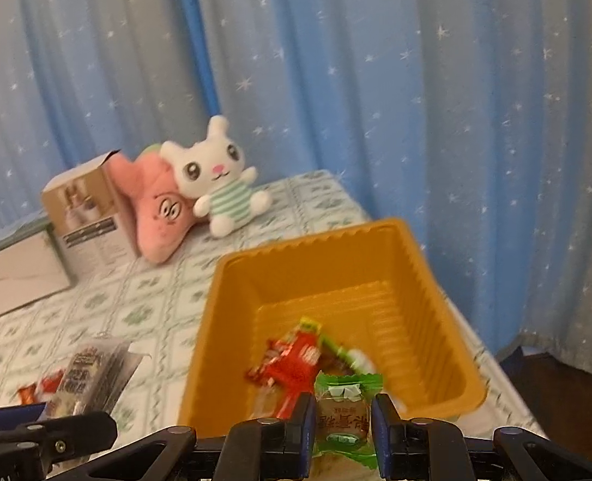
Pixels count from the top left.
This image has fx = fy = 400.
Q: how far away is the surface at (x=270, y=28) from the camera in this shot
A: roughly 711 millimeters
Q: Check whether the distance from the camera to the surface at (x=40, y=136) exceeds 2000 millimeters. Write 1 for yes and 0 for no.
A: 0
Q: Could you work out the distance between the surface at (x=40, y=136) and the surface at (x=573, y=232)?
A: roughly 1409 millimeters
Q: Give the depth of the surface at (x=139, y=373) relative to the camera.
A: roughly 420 millimeters
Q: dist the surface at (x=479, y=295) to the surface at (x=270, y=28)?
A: roughly 800 millimeters
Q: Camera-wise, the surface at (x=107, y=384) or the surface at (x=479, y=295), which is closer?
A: the surface at (x=107, y=384)
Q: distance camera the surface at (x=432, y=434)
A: roughly 82 millimeters
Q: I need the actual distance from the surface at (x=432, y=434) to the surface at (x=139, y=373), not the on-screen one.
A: roughly 411 millimeters
